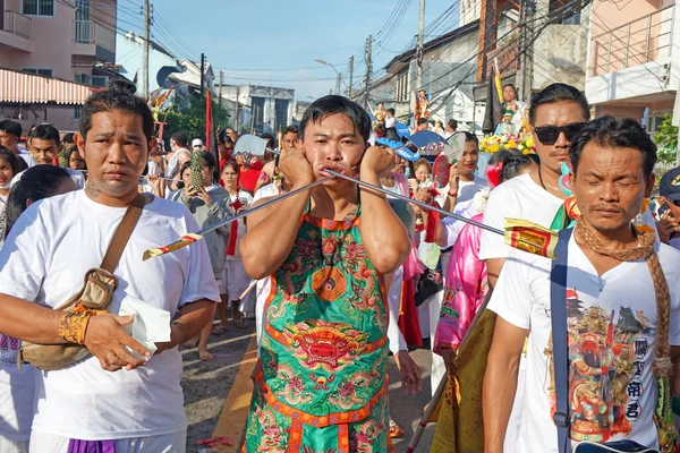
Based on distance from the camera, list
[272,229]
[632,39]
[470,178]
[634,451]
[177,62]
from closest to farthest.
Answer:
[634,451] < [272,229] < [470,178] < [632,39] < [177,62]

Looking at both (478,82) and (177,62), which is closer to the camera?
(478,82)

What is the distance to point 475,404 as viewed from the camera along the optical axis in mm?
3252

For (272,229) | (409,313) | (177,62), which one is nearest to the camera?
(272,229)

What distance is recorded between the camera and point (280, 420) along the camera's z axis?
278 centimetres

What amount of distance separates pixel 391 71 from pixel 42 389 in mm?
51882

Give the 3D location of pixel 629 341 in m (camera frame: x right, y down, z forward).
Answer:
(0.93, 0.37, 2.36)

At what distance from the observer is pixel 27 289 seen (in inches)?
98.7

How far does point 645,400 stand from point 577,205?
68cm

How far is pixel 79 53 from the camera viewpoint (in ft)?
112

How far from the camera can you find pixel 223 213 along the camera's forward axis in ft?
25.7

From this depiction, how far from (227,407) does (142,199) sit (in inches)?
138

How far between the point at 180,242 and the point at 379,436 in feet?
3.91

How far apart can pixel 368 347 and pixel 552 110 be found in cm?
144

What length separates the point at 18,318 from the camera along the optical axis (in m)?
2.44

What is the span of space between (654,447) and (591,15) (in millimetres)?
20651

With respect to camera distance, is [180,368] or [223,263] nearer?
[180,368]

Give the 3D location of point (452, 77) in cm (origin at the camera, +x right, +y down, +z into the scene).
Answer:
(627, -829, 4084)

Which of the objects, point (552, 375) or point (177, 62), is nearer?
point (552, 375)

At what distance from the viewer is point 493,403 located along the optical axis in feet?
8.44

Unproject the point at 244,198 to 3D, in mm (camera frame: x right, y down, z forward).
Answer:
(-1254, -364, 9617)

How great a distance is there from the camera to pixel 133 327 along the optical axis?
2330mm

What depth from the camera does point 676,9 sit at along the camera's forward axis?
51.2ft
